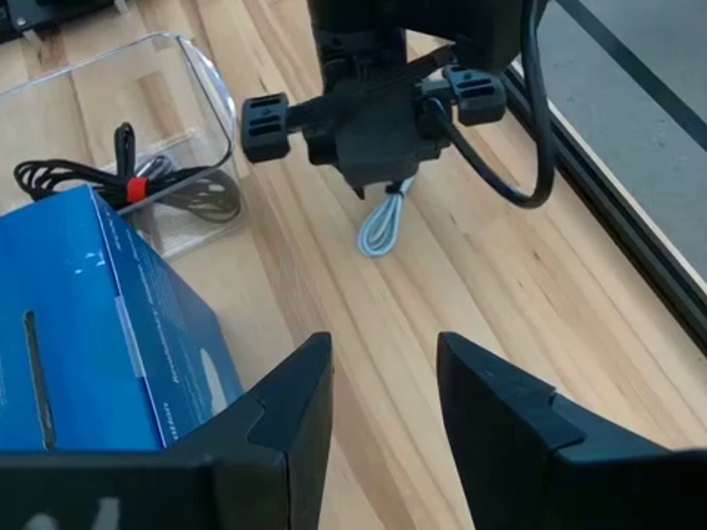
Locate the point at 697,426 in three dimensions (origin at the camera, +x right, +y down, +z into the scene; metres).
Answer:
(0.239, 0.112, 0.333)

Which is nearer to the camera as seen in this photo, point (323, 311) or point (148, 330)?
point (148, 330)

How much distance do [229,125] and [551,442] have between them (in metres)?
0.463

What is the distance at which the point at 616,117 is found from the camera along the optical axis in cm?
148.4

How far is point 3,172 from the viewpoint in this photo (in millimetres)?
459

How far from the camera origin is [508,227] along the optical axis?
1.334 feet

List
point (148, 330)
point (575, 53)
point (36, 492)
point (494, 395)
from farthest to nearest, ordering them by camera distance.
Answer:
point (575, 53) > point (148, 330) > point (494, 395) > point (36, 492)

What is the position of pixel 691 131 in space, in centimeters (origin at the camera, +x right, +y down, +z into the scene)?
(101.8, -40.1, 144.7)

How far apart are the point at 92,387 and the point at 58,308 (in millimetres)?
40

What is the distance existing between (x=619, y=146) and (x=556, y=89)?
0.910 feet

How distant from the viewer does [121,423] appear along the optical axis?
0.174m

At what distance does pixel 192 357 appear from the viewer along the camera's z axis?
0.856 feet

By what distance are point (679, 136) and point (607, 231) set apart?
1.344m

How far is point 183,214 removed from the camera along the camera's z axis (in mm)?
401

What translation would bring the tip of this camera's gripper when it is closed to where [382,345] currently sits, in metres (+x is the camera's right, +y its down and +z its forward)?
(0.013, 0.042, 0.260)

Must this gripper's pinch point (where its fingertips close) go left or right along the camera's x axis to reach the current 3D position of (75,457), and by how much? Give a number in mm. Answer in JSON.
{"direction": "left", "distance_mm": 30}

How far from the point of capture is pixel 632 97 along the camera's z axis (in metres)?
1.513

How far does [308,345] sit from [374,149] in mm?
204

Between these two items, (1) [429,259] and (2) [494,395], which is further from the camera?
(1) [429,259]

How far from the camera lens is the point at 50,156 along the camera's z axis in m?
0.465

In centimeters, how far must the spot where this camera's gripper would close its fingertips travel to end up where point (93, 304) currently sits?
14.5

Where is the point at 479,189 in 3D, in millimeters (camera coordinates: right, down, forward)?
(111, -67, 424)

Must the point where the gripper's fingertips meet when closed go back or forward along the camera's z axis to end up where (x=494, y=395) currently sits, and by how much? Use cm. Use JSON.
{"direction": "back", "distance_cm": 3.4}

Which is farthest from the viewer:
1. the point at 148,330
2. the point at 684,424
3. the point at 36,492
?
the point at 684,424

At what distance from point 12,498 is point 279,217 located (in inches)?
15.48

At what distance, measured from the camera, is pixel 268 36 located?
1.712 ft

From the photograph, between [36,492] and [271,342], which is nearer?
[36,492]
